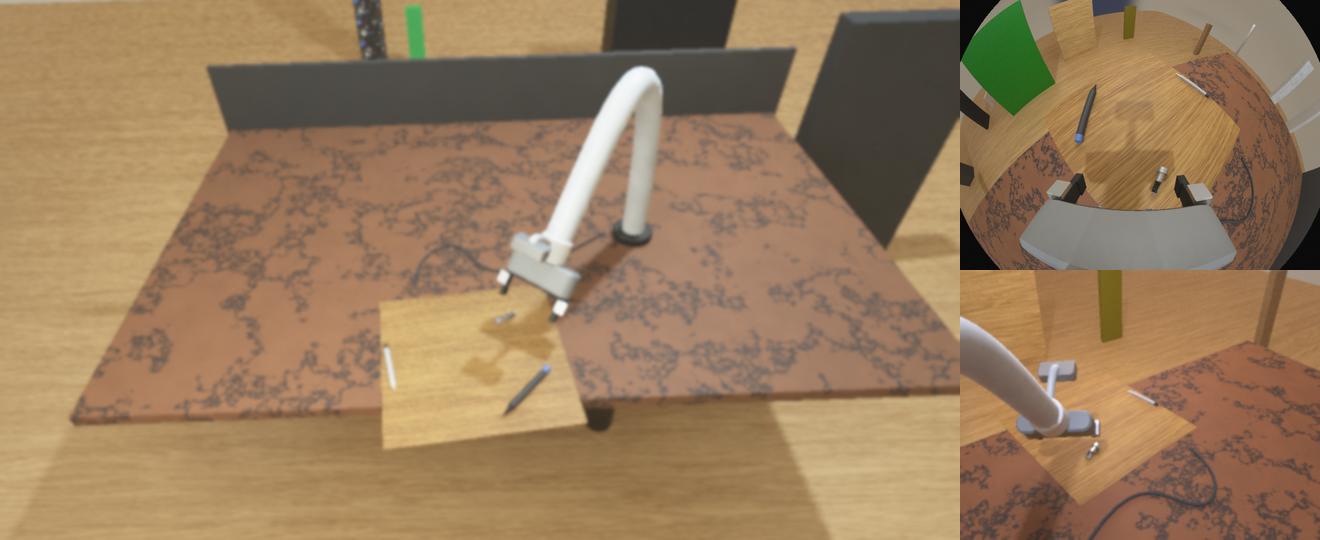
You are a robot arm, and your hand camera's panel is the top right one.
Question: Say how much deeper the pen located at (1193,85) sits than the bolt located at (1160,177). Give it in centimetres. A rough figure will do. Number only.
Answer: 10

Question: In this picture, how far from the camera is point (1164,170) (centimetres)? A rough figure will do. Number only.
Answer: 17

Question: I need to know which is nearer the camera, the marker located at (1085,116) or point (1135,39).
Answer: marker located at (1085,116)

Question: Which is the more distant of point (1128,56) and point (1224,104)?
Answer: point (1128,56)

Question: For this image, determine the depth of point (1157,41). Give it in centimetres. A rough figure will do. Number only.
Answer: 172

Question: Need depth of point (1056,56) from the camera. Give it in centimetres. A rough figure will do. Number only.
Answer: 139

